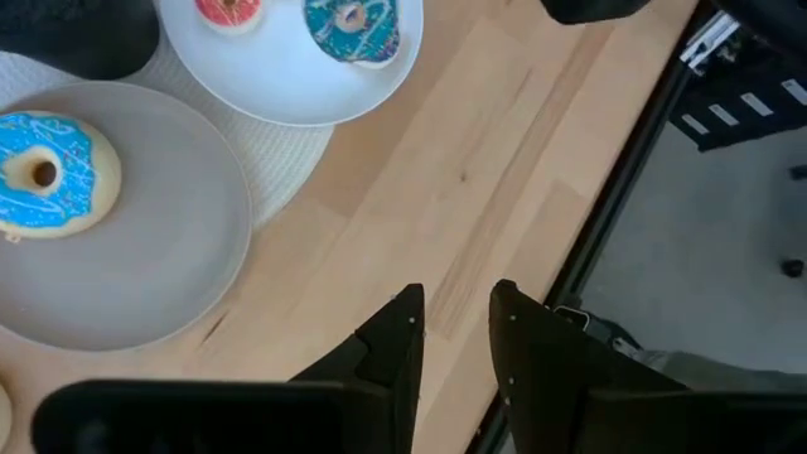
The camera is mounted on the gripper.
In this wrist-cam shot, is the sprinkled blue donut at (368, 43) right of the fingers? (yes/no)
no
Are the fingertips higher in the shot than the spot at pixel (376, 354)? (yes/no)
yes
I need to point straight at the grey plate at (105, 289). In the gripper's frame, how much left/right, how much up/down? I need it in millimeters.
left: 227 millimeters and down: 82 millimeters
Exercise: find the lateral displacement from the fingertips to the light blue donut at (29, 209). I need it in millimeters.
left: 249 millimeters
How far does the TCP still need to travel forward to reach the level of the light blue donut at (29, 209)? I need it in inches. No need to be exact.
6 inches
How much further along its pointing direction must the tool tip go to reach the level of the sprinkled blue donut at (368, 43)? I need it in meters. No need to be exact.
0.26 meters
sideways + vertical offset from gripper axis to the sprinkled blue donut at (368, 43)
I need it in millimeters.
left: 42 millimeters and up: 86 millimeters
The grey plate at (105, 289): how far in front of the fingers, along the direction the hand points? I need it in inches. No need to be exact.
6 inches
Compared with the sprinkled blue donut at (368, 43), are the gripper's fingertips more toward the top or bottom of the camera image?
bottom
